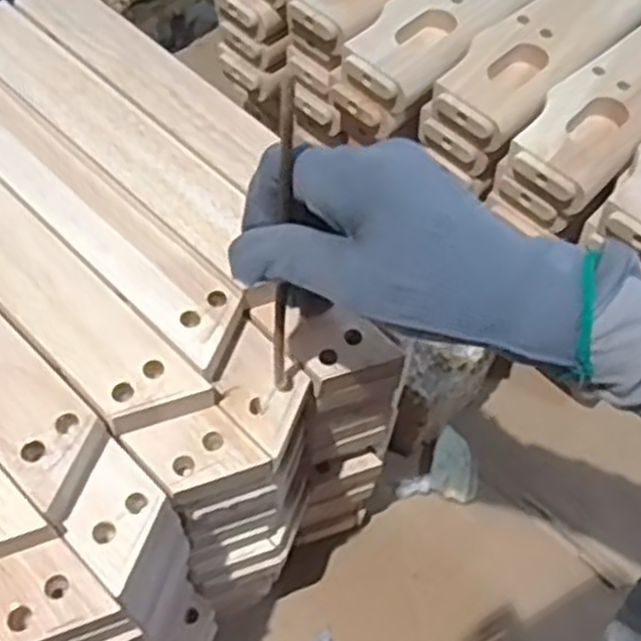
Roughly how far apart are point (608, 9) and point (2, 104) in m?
0.471

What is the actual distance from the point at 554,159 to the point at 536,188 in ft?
0.083

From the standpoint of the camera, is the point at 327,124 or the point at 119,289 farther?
the point at 327,124

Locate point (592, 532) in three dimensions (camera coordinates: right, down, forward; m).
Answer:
(0.221, 0.172, 0.652)

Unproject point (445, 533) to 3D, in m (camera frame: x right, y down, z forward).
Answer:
(0.100, 0.169, 0.641)

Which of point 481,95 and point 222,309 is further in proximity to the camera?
point 481,95

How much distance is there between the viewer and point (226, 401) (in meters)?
0.397

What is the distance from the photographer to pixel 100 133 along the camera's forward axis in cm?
46.1

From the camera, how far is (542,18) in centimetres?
62.0

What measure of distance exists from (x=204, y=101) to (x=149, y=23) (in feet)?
1.571

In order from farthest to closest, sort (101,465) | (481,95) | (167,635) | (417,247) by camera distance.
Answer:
1. (481,95)
2. (167,635)
3. (101,465)
4. (417,247)

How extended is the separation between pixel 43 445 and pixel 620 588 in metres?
0.473

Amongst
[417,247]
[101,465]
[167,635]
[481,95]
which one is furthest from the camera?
[481,95]

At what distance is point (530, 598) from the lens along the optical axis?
61.9 cm

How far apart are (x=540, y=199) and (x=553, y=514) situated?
26.7 cm

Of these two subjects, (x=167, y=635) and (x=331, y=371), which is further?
(x=167, y=635)

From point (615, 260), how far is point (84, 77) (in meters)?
0.351

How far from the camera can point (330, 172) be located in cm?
28.1

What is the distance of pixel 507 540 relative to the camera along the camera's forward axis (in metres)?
0.640

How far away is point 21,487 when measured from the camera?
348 millimetres

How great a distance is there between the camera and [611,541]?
0.649 m

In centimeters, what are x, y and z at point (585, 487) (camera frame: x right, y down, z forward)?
(21.9, 13.7, 66.1)

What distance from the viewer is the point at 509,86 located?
577 millimetres
